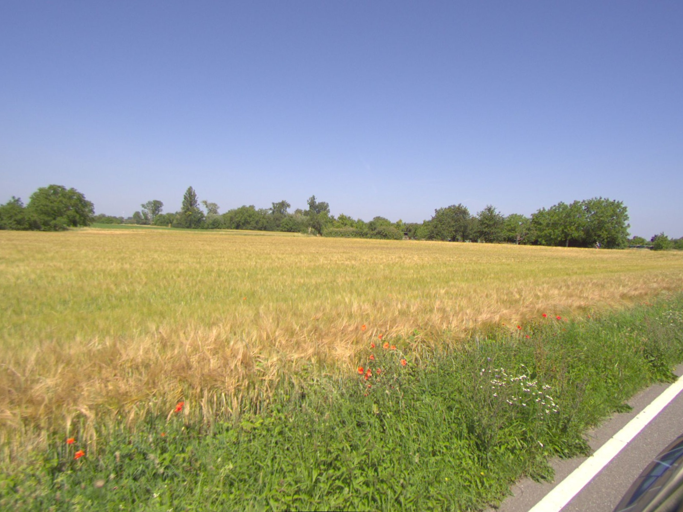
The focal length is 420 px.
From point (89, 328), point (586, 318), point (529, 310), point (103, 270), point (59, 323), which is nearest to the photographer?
point (89, 328)

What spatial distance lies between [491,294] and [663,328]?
4714 millimetres

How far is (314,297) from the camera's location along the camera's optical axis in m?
9.74

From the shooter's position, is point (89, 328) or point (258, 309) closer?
point (89, 328)

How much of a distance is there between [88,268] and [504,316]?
40.4 feet

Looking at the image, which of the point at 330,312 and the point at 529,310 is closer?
the point at 330,312

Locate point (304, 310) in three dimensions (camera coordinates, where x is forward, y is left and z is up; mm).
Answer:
(7151, 635, -893)

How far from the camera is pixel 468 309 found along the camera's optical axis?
766 centimetres

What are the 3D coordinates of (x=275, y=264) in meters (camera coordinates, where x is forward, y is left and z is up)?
(17.73, 2.80, -0.36)

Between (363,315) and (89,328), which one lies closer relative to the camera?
(89,328)

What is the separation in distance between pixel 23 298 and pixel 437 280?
12172mm

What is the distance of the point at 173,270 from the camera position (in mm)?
13766

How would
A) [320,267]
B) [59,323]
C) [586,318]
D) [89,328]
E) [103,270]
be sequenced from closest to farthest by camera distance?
[89,328] < [59,323] < [586,318] < [103,270] < [320,267]

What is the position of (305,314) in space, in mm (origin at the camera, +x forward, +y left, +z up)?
(6716, 569, -892)

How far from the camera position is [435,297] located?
33.6 ft

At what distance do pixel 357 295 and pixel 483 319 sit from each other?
13.6 feet

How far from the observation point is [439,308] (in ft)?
26.3

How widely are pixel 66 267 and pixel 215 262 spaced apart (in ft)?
20.4

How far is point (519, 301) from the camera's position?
386 inches

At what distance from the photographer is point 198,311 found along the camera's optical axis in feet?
24.8

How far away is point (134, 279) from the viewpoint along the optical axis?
1168cm

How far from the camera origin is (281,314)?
7.18 m

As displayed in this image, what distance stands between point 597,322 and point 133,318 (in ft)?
24.3
